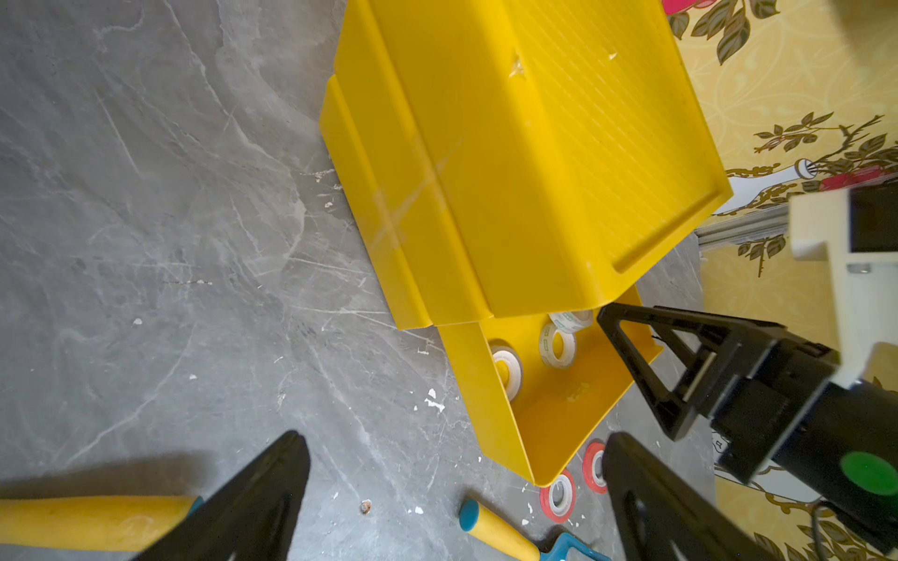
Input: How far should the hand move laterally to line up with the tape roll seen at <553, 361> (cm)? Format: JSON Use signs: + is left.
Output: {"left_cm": -9.8}
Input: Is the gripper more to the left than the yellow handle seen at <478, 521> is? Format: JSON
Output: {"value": true}
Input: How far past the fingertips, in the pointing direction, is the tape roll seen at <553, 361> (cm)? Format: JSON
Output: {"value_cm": 17.0}
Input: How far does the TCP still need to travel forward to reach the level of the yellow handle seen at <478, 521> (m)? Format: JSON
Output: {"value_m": 0.101}
